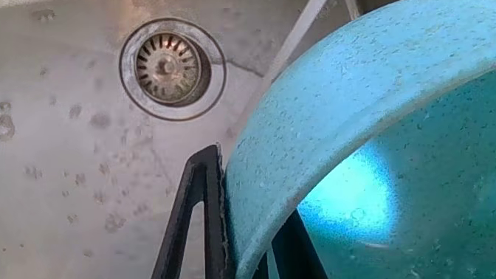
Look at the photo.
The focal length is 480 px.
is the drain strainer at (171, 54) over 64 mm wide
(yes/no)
Yes.

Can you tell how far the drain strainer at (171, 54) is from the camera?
534 mm.

